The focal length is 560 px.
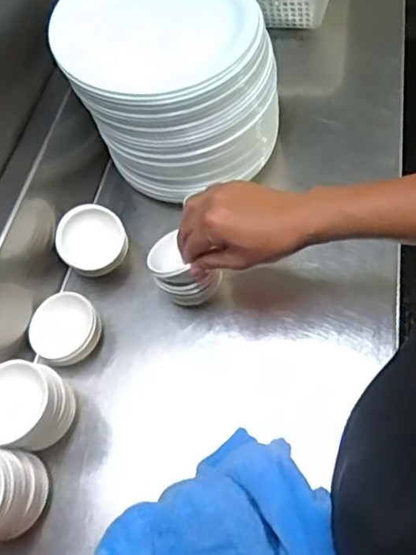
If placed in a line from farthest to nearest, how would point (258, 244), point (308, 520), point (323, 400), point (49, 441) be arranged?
point (323, 400) > point (49, 441) > point (258, 244) > point (308, 520)

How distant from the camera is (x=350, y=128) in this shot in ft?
2.481

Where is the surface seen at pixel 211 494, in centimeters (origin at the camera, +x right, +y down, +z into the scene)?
(0.5, 16.0, 47.1)

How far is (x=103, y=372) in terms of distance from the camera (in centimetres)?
67.0

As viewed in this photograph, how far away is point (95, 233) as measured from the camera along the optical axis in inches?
25.73

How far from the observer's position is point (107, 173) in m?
0.750

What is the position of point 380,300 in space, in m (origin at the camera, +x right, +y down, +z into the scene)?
(0.197, 0.021, 0.638)

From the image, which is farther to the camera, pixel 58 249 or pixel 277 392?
pixel 277 392

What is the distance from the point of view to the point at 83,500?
620mm

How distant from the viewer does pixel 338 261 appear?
675 millimetres

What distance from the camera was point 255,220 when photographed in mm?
519

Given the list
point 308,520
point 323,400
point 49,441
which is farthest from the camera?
point 323,400

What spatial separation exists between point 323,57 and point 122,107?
431 millimetres

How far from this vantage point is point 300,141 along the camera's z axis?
75.5cm

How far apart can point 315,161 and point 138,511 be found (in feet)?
1.562

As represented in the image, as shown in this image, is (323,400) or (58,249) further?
(323,400)

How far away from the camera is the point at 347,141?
2.466 ft

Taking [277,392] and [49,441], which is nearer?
[49,441]

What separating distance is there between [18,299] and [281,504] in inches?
14.72

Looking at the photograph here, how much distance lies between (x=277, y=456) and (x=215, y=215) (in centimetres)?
21.1

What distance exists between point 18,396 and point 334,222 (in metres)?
0.330

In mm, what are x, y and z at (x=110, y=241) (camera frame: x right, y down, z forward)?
(-111, -47, 655)

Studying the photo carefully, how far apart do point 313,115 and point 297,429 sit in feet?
1.369
